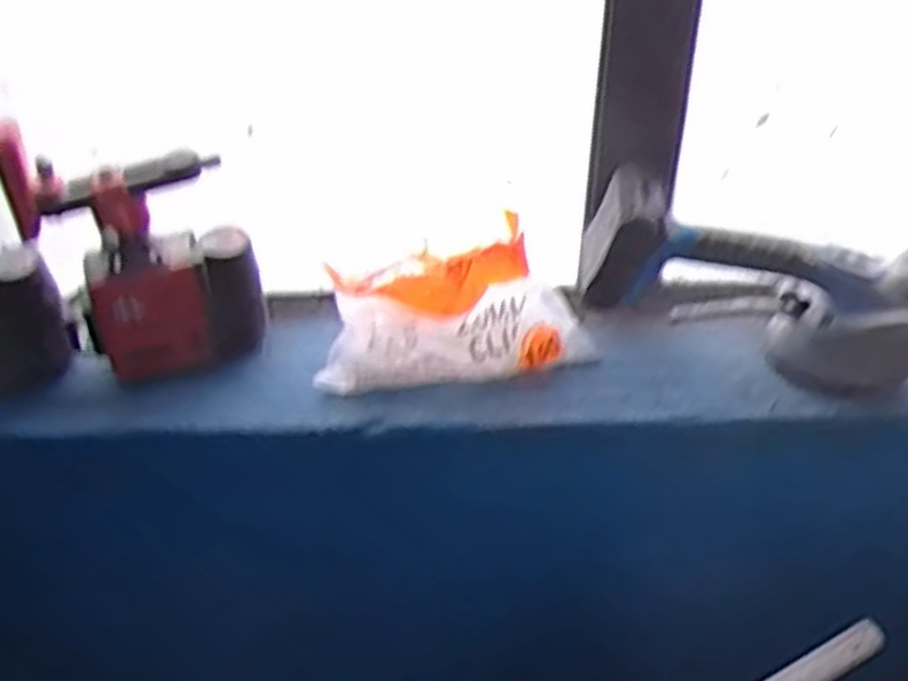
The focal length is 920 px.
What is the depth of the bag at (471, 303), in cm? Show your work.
Endpoints: (314, 386), (585, 331)
Actual size ~ 22.7 cm
Apparent size = sqrt((585 - 314)**2 + (386 - 331)**2) = 277 px
Depth = focal length * actual size / apparent size = 920 * 22.7 / 277 = 75.4 cm
